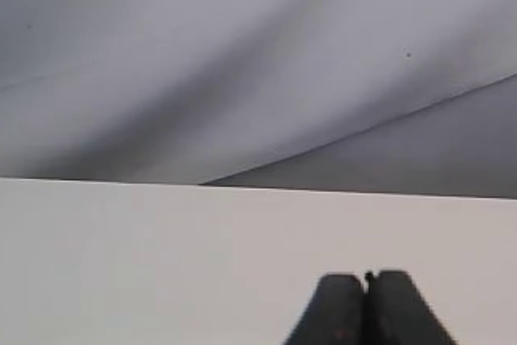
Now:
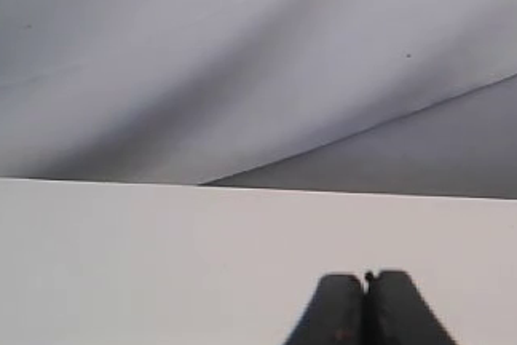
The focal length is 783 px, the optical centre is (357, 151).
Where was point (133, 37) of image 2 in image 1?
[133, 37]
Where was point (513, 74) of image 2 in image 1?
[513, 73]
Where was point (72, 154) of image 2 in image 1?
[72, 154]
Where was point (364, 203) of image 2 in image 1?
[365, 203]
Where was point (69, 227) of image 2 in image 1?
[70, 227]
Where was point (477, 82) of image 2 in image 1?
[478, 81]
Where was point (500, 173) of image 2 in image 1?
[500, 173]
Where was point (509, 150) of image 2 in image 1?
[510, 150]
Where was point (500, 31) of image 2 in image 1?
[500, 30]
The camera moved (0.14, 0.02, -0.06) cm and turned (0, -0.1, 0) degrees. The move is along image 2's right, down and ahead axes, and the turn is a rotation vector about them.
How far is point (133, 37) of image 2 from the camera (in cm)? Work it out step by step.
In image 1: (133, 37)
Lens distortion: small
With the camera's turn undone = (133, 37) rotated by (0, 0.1, 0) degrees = (134, 37)
Shift in x = 134 - 133 = 1 px, too small to triangulate
Depth ~ 82.3 cm
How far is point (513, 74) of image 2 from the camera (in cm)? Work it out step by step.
In image 1: (513, 73)
Lens distortion: small
With the camera's turn undone = (513, 73) rotated by (0, 0.1, 0) degrees = (514, 73)
Shift in x = 514 - 513 = 1 px, too small to triangulate
Depth ~ 87.5 cm
